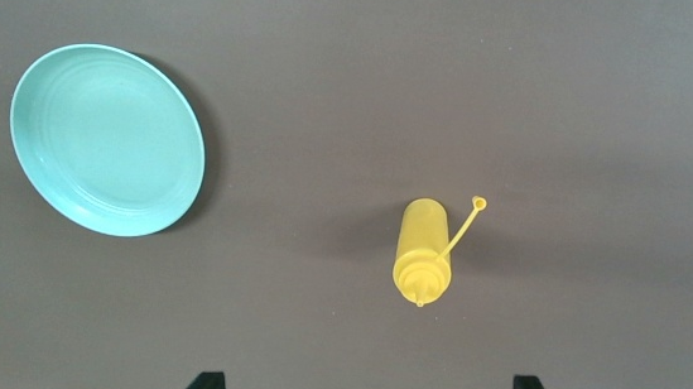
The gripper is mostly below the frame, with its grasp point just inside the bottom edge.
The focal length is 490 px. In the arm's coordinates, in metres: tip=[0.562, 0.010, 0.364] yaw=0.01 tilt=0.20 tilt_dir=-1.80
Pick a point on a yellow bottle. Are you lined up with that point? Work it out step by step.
Yellow bottle: pixel (420, 272)
Spot straight below the gripper: (407, 159)
Error right in the image: about 0.015 m
Error up in the image: about -0.057 m
Image right, in the arm's axes = (cos(yaw), sin(yaw)) = (cos(0.01), sin(0.01)) = (1.000, 0.010)
Image up, in the arm's axes = (-sin(yaw), cos(yaw)) = (-0.010, 1.000)
Move = error right * image right + error up * image up = 0.015 * (1.000, 0.010) + (-0.057) * (-0.010, 1.000) = (0.016, -0.057) m
New position = tip + move = (0.562, 0.010) + (0.016, -0.057) = (0.578, -0.047) m
Length of the move = sqrt(0.016^2 + (-0.057)^2) = 0.059 m
Lined up (within 0.02 m)? 0.059 >= 0.02, so no
